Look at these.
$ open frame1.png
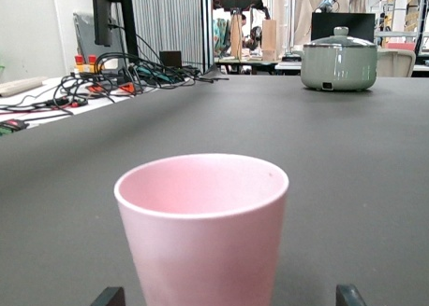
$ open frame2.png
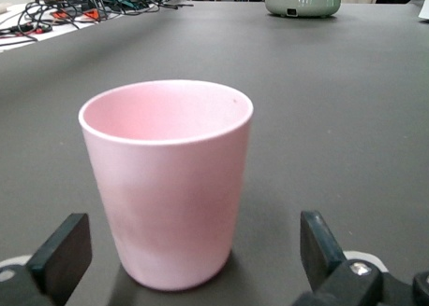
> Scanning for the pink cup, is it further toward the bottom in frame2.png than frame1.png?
no
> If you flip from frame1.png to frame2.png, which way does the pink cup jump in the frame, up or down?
up
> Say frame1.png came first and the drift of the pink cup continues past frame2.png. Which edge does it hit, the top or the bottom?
the top
